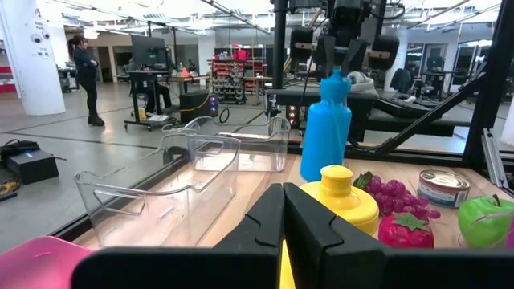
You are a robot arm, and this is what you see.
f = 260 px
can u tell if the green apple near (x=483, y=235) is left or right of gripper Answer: Right
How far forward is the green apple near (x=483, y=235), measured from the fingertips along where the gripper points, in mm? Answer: Roughly 187mm
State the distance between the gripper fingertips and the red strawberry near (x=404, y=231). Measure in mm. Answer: Roughly 278mm
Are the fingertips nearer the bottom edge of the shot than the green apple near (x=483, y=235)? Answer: No
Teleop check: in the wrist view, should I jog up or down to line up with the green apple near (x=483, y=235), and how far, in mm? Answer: Down by 173mm
